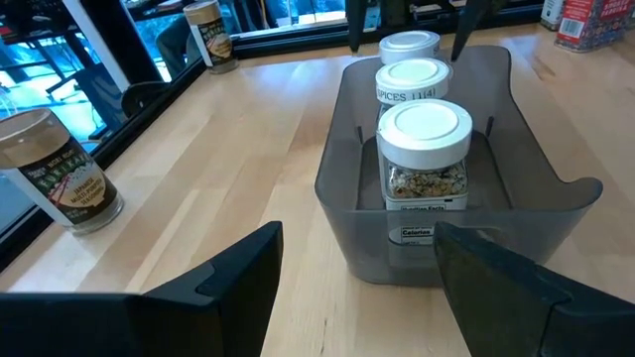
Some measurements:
From the camera's view, which way, left or right, would the white-lidded jar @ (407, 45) need to slide to meet the gripper?
Answer:
Left.
Suppose a calibration error shifted a marker from the white-lidded jar to the tan lid @ (34, 133). In which direction is the shift, left or right?
Answer:
Left.
With scissors working up from the picture's bottom, which of the white-lidded jar or the white lid @ (424, 128) do they reach first?
Answer:
The white lid.
Which side should I shove the white lid @ (424, 128) from, left or right, so it slides out of the frame across the more distant side edge?
Answer:
Right.
To pan the camera from the white lid @ (424, 128) toward the tan lid @ (34, 133), which way should it turn, left or right?
Answer:
Left.
Cropping away the upper part of the picture bit by bit, which of the white lid @ (424, 128) or the white-lidded jar is the last to remain?
Answer:
The white lid.
